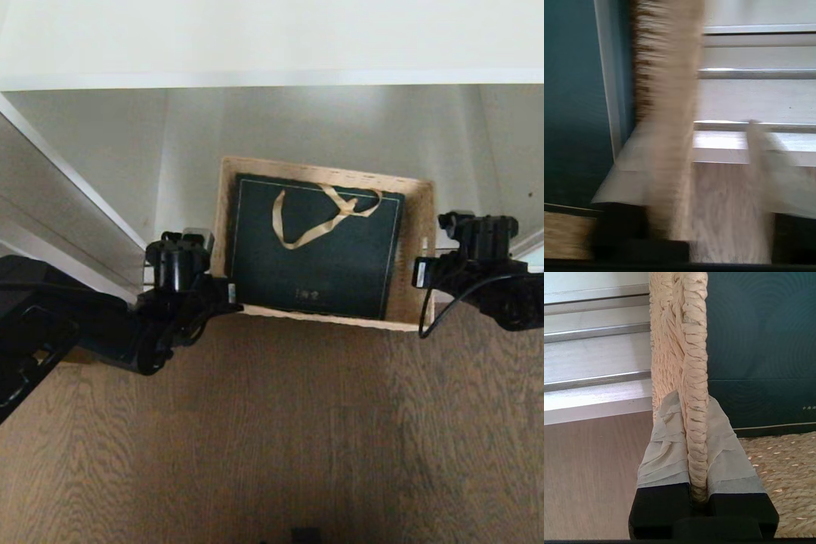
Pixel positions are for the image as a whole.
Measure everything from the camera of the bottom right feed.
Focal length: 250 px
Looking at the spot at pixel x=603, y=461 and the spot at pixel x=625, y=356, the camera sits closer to the spot at pixel x=625, y=356.
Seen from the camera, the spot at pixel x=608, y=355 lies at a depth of 19.6 centimeters.
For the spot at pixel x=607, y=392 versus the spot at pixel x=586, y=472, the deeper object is the spot at pixel x=586, y=472.
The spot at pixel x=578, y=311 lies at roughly 19.0 centimeters from the camera.
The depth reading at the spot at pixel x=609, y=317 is 19.4 centimeters.
